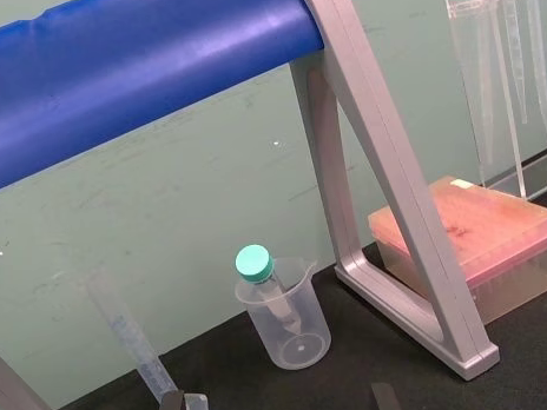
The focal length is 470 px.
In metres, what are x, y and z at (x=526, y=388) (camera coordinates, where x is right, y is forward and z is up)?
(0.136, 0.248, -0.099)

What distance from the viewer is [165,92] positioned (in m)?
0.242

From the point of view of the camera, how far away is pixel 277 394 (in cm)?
31.9

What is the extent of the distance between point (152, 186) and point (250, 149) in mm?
145

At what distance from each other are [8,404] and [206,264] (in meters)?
0.381

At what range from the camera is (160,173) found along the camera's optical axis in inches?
25.02

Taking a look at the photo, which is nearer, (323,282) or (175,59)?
(175,59)

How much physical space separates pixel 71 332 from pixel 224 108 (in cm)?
40.0

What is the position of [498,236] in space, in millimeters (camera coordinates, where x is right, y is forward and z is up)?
(135, 283, -19)

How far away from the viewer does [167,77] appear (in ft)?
0.794

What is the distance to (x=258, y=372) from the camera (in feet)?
1.137

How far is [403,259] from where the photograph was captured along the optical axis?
0.332 m

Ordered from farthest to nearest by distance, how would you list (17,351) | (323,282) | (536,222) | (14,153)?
(17,351), (323,282), (536,222), (14,153)

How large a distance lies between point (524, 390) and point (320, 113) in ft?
0.660

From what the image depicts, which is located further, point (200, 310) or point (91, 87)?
point (200, 310)

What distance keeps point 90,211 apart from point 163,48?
0.442m

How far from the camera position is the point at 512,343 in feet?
0.908

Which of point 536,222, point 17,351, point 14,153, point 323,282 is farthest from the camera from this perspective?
point 17,351

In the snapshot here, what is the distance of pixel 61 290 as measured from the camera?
654mm

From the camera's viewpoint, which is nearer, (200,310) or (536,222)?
(536,222)

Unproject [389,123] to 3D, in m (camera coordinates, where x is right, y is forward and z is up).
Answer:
(0.060, 0.245, 0.042)

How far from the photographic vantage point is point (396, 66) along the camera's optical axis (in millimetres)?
688

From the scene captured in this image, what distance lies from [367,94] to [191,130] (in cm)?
41.6
